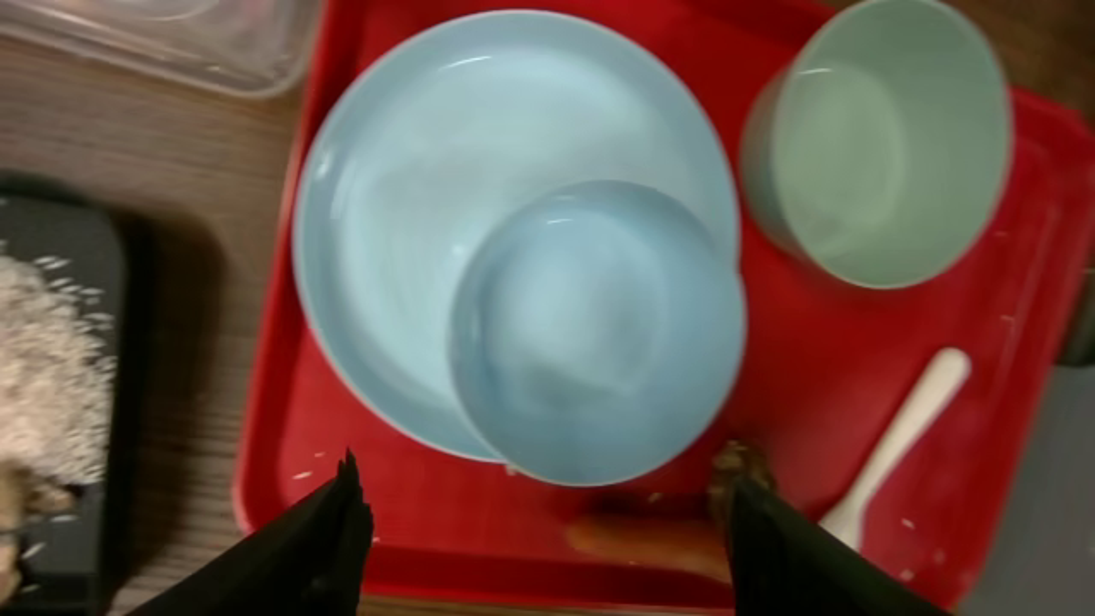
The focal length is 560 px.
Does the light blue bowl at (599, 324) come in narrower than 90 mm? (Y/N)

N

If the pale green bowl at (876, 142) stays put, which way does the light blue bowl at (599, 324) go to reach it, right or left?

right

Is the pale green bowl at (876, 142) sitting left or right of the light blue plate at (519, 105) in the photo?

right

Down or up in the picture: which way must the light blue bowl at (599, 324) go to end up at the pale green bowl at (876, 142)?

up

